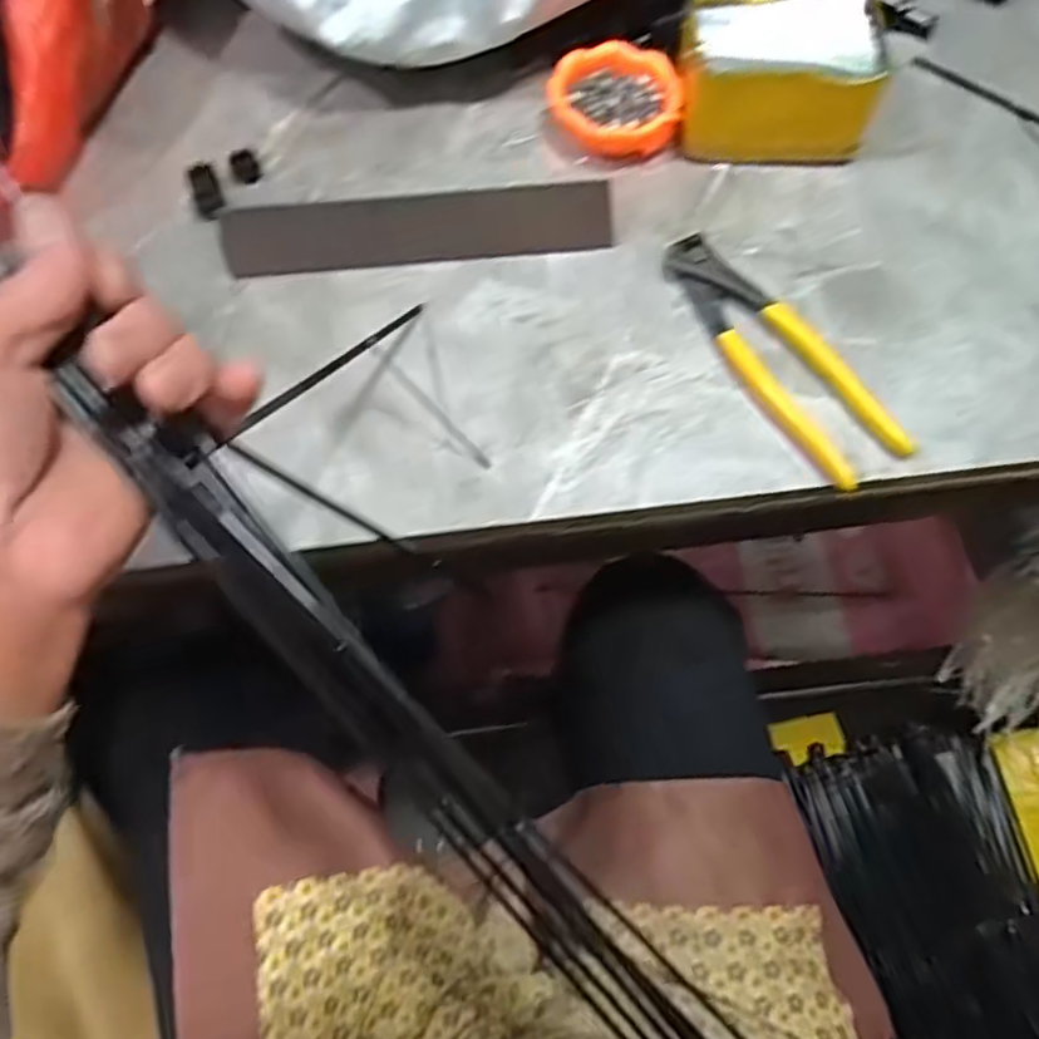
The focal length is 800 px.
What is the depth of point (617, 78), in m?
0.47
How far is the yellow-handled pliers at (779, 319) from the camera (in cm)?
42.3
